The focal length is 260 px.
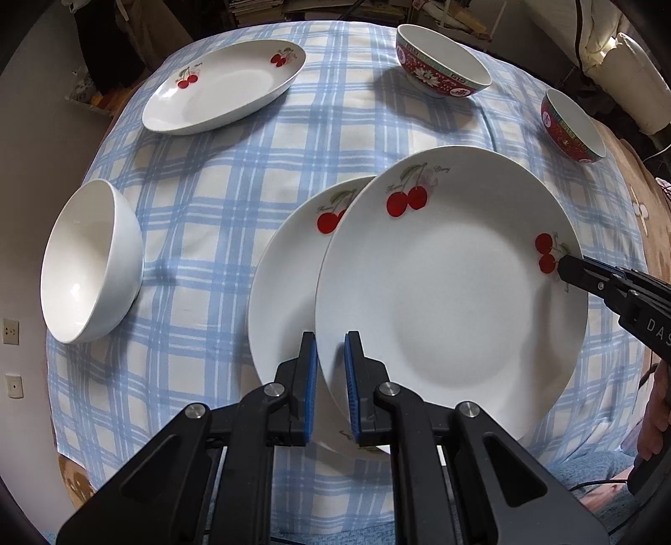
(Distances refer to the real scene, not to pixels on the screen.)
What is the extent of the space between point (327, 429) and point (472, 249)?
141 millimetres

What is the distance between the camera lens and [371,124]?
197mm

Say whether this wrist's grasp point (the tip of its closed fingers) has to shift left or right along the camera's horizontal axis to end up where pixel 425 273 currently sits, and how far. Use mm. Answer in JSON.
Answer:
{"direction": "right", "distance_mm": 54}

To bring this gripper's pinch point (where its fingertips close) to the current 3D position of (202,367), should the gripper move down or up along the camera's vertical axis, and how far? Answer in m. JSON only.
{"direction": "down", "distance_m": 0.034}

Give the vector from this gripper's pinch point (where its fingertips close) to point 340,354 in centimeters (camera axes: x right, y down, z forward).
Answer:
(0.4, 0.4, -1.3)

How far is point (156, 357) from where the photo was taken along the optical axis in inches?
6.26

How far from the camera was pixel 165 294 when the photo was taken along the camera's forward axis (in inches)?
6.67

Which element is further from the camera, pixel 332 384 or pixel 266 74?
pixel 266 74

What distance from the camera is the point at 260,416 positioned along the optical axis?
6.4 cm

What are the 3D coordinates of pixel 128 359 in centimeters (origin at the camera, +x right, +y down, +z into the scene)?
(-17.2, 7.3, 16.0)

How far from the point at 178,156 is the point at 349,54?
0.759ft

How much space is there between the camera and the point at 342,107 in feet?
0.663

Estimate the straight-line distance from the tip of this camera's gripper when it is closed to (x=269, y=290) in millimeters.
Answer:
45

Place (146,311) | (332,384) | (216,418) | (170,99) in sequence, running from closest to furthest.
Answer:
1. (216,418)
2. (332,384)
3. (146,311)
4. (170,99)

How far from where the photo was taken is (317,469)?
146 millimetres

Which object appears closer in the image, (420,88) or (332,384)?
(332,384)

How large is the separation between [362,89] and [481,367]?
261mm

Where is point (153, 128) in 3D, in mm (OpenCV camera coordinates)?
(-166, -135, 170)

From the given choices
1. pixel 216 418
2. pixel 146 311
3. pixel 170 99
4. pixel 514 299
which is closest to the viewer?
pixel 216 418

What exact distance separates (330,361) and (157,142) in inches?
10.90

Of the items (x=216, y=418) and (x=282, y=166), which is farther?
(x=282, y=166)

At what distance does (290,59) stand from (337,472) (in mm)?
389

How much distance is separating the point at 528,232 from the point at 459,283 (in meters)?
0.068

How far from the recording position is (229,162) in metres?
0.188

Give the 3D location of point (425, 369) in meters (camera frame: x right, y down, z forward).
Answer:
(0.056, 0.058, 0.140)

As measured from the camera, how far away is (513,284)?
0.144 m

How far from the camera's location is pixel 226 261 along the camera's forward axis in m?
0.178
